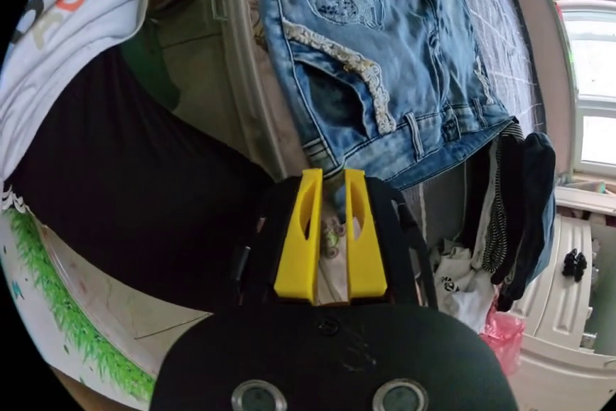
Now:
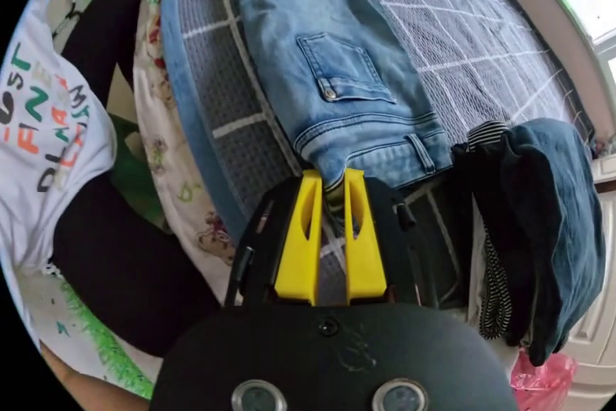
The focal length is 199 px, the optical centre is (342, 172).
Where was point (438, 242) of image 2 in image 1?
[461, 194]
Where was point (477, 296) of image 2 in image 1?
[483, 238]
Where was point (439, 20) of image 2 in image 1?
[484, 31]
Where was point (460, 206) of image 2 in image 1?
[477, 173]
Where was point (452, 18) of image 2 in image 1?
[490, 33]
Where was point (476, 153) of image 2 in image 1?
[508, 139]
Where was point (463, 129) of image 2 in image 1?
hidden
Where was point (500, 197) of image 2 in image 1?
[517, 171]
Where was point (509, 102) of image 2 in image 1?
hidden
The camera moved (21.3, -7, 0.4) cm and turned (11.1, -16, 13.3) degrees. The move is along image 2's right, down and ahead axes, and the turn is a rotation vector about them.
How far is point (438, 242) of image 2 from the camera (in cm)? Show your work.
Match in image 1: (461, 194)
Lens distortion: too large to triangulate
Estimated depth ≈ 28.8 cm
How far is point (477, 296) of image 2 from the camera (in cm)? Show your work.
Match in image 1: (483, 238)
Lens distortion: too large to triangulate
Estimated depth ≈ 22.1 cm
